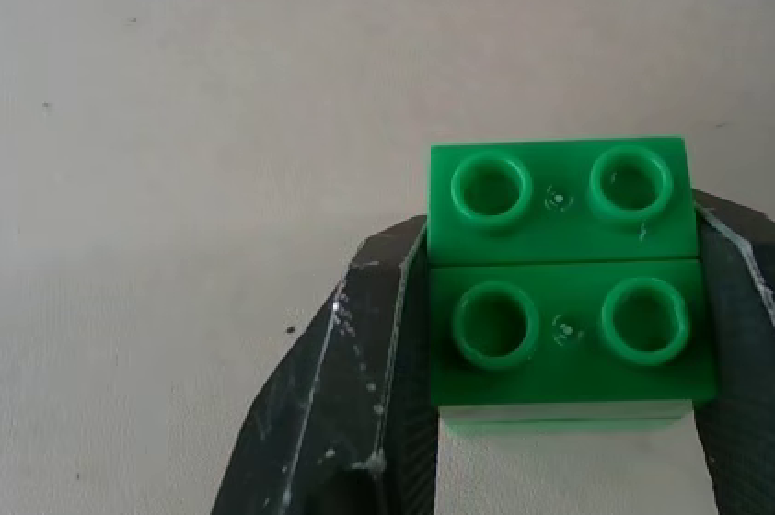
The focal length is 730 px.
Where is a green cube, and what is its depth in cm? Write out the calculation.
Position in the image: (545, 199)
Endpoints: (430, 206), (691, 197)
Size in the image = √((691 − 430)² + (206 − 197)²) = 261 px
Physical size ≈ 3.2 cm
Depth = focal length × physical size / size in the image = 730 × 3.2 / 261 = 9.0 cm
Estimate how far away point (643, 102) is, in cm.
13.5
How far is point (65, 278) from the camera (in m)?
0.12
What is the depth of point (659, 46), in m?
0.14
